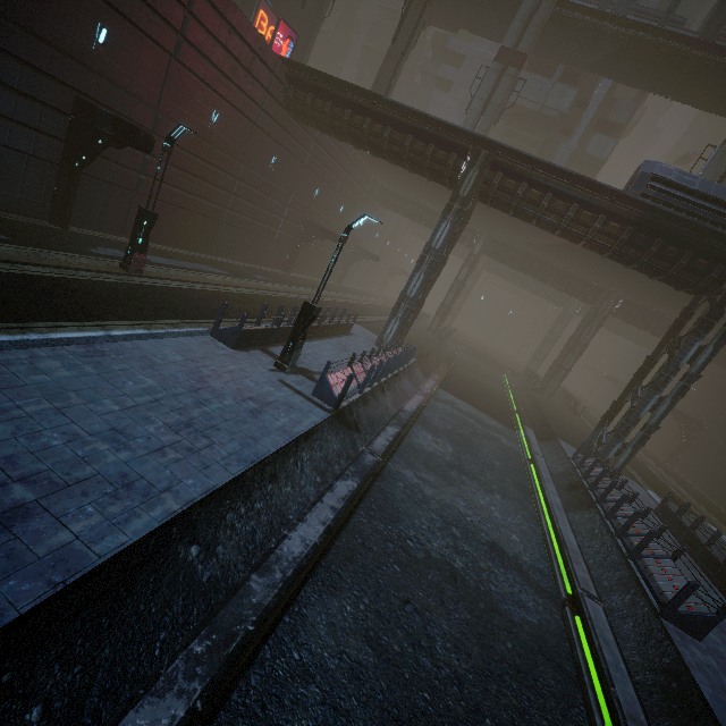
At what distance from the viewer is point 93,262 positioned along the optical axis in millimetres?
13250

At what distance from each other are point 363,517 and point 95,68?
1890 centimetres

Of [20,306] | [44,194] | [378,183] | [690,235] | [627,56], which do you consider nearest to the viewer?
[20,306]

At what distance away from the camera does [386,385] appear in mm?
17125

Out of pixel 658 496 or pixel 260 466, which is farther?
pixel 658 496

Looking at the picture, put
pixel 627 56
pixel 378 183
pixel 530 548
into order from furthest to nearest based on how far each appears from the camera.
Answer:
pixel 378 183 > pixel 627 56 > pixel 530 548

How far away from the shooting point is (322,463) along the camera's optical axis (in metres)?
10.0

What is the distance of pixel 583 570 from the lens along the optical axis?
409 inches

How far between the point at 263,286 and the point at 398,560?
18555 millimetres

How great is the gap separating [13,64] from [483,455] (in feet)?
74.9

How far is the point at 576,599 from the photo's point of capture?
9641 mm

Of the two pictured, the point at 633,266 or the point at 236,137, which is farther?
the point at 236,137

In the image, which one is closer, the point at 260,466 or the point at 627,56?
the point at 260,466

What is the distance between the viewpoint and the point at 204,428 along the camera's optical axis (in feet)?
25.2

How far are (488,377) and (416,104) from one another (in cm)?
3492

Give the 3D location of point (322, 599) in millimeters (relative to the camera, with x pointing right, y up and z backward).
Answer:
(-735, -4319, -6629)

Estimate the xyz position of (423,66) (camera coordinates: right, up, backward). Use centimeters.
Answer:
(742, 3629, -4441)

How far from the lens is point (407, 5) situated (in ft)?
77.5

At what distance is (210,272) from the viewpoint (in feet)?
64.7

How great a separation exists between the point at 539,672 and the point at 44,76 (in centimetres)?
2274

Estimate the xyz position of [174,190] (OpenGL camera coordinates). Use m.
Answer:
(-9.93, 9.09, -19.08)

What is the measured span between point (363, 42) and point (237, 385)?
62.3 meters

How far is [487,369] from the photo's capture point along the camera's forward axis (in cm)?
4472
